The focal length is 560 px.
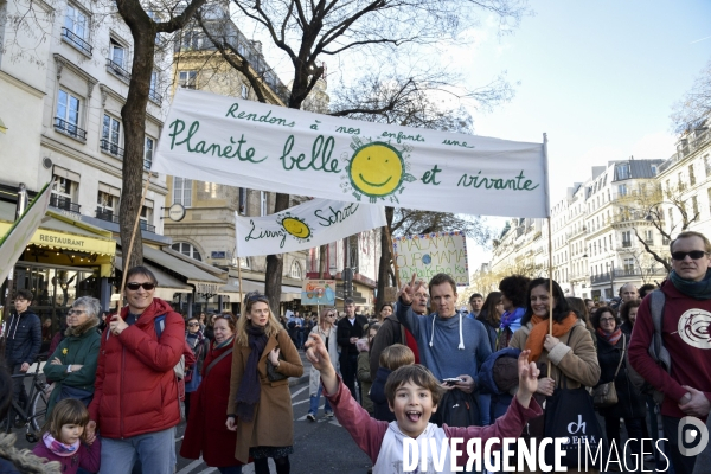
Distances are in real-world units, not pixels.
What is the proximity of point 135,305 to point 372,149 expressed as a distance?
2.21 metres

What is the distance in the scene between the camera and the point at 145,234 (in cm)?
2112

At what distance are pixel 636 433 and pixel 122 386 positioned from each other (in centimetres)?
538

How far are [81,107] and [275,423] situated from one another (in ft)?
55.7

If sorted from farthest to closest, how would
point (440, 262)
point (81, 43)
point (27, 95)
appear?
point (81, 43)
point (27, 95)
point (440, 262)

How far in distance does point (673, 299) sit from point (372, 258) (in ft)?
208

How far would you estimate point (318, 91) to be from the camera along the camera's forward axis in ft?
65.0

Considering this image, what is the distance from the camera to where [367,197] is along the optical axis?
4.61 metres

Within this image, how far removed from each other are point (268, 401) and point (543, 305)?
2213mm

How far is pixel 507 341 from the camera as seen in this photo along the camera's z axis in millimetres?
4676

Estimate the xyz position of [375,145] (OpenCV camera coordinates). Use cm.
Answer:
(16, -77, 474)

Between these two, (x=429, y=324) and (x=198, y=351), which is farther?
(x=198, y=351)

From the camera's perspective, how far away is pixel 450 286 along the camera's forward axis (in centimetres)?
392

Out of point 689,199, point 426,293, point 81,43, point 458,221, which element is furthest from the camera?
point 689,199

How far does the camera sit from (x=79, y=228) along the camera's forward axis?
40.0ft

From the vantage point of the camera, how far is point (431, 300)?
3.94m

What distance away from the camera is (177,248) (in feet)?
95.5

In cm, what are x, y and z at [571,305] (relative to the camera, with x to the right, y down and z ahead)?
(164, 52, 429)

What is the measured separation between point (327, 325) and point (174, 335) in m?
6.58

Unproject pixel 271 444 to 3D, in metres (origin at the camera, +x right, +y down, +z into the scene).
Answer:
(-0.64, 1.58, 4.30)

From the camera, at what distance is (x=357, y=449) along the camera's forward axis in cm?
681

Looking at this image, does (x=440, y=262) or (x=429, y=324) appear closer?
(x=429, y=324)

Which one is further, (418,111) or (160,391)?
(418,111)
